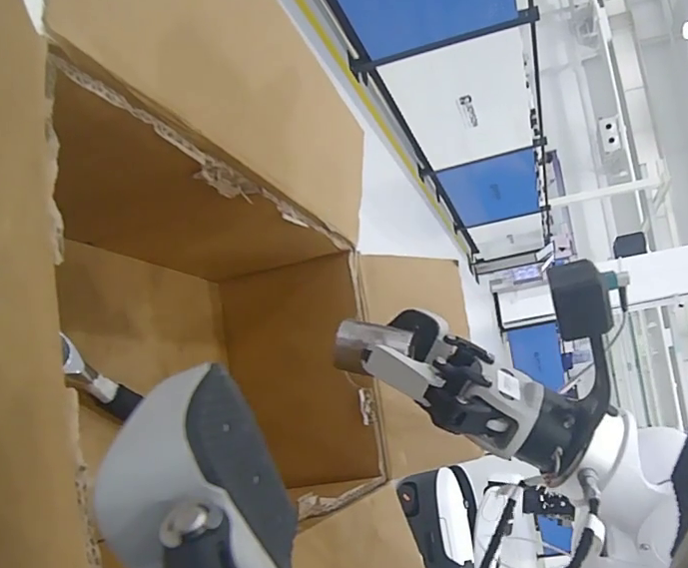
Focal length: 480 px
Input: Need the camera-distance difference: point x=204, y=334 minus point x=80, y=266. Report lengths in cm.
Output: Roughly 10.0 cm farther from the camera.
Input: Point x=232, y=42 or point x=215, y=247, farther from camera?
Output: Point x=215, y=247 sits farther back.
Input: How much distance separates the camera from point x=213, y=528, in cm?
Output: The depth is 8.1 cm.
